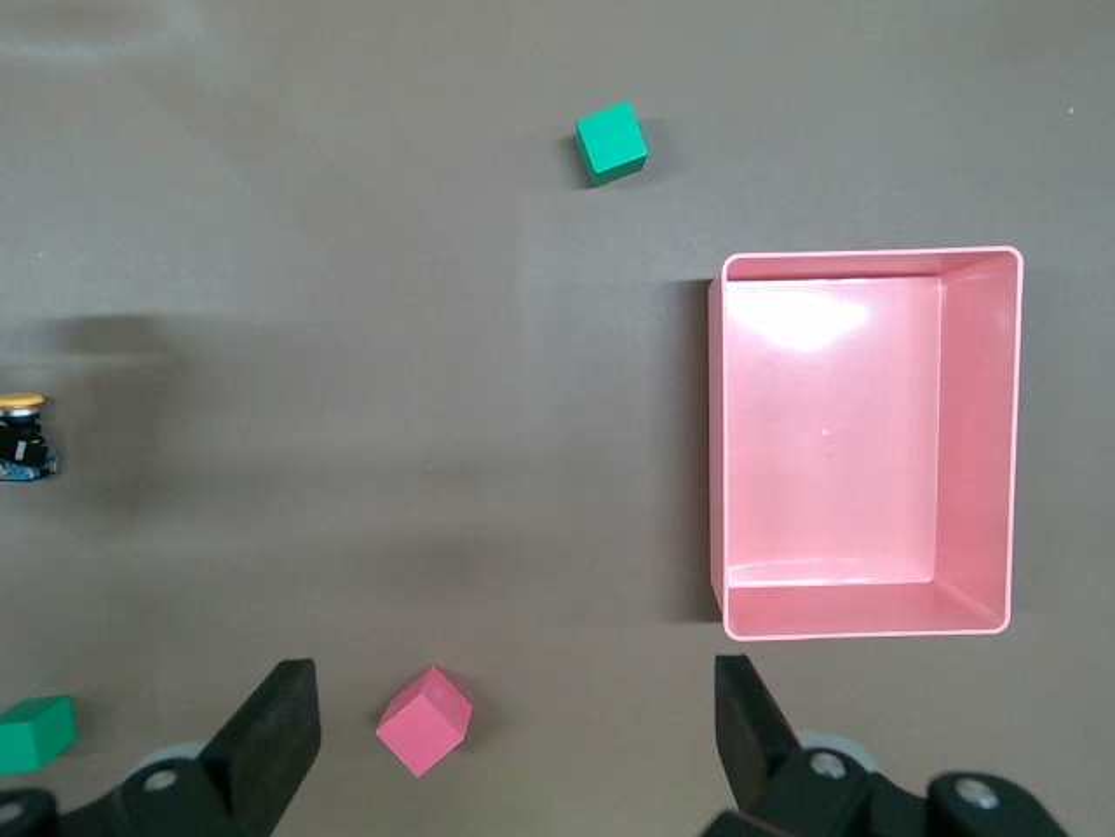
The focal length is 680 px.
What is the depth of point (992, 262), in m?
0.558
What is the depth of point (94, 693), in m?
0.688
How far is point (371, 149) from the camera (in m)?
0.629
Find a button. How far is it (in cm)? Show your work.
Pixel: (21, 436)
Opposite edges: (28, 393), (28, 482)
Apparent size = 482 − 393 = 89 px
Real size ≈ 8.5 cm
Depth = focal length × real size ÷ apparent size = 680 × 8.5 ÷ 89 = 64.9 cm
